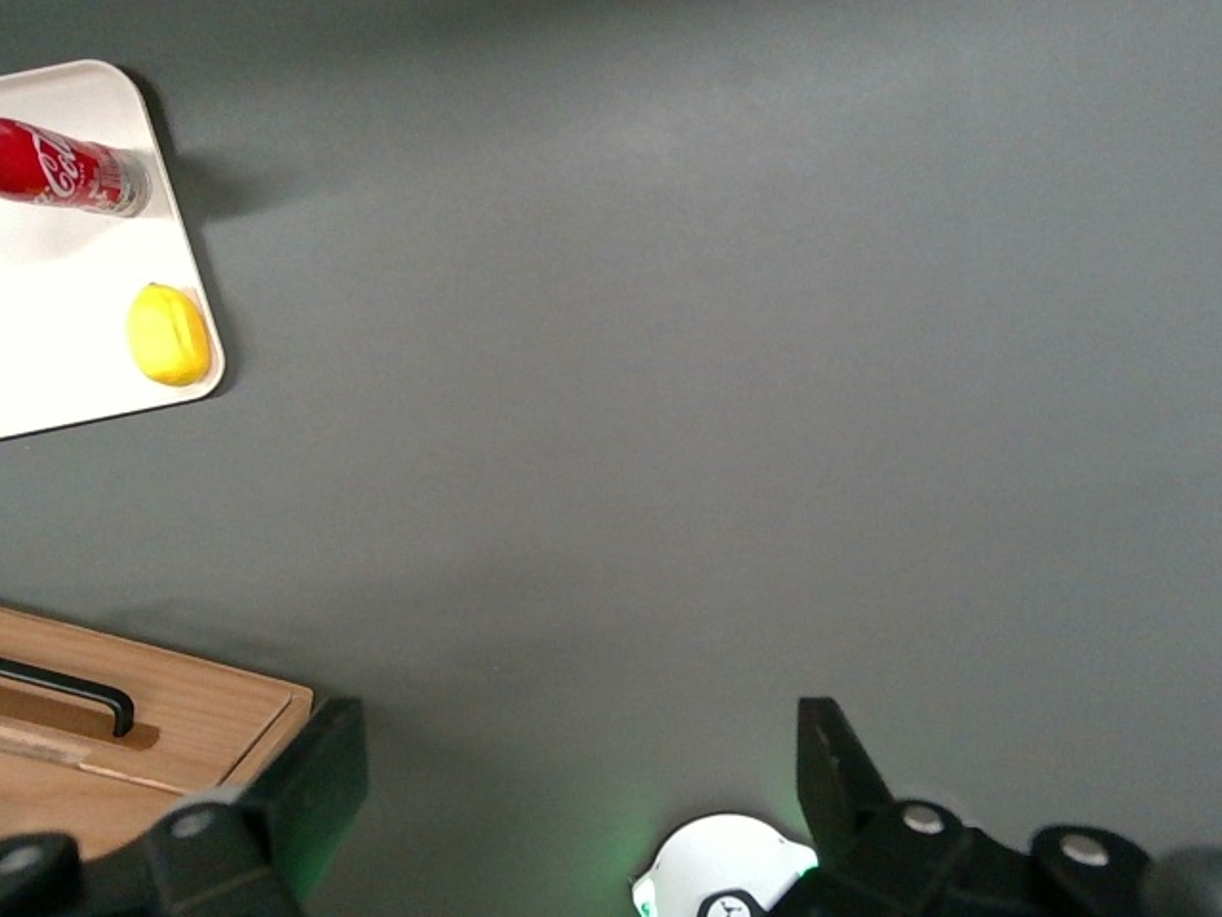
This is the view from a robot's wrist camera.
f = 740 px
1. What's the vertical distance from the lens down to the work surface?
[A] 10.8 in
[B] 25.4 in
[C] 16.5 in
[B]
